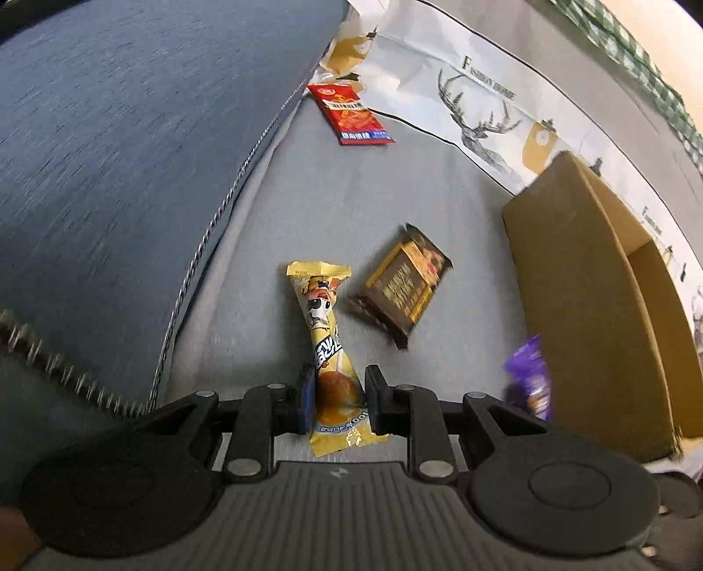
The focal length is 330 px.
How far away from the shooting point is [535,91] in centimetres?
44.7

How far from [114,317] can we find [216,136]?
0.09 meters

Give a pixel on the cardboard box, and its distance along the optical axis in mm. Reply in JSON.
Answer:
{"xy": [585, 281], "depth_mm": 238}

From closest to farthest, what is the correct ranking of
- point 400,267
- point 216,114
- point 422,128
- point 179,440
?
point 179,440 < point 216,114 < point 400,267 < point 422,128

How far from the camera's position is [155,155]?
0.271 feet

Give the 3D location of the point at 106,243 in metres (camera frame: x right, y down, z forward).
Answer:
(-0.063, -0.013, 0.070)

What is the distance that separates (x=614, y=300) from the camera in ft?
0.66

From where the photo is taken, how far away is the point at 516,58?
41.3cm

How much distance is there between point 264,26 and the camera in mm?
135

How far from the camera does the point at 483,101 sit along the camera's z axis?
0.48m

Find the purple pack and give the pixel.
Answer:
[530,378]

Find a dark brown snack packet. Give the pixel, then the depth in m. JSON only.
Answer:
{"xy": [402, 283], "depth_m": 0.231}

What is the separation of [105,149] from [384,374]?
196 mm

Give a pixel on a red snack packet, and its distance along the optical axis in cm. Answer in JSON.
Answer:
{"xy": [349, 115], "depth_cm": 34.5}

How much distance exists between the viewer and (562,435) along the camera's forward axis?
2.47 inches

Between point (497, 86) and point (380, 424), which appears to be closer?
point (380, 424)

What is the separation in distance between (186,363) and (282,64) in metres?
0.20

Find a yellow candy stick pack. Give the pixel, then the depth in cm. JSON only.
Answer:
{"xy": [327, 338], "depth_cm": 15.0}

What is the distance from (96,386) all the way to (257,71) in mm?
163

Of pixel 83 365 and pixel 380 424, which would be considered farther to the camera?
pixel 380 424

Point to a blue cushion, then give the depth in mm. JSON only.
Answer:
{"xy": [132, 176], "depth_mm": 75}

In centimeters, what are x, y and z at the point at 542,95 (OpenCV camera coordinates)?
(38.1, -37.8, 44.8)

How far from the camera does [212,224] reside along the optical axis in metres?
0.18
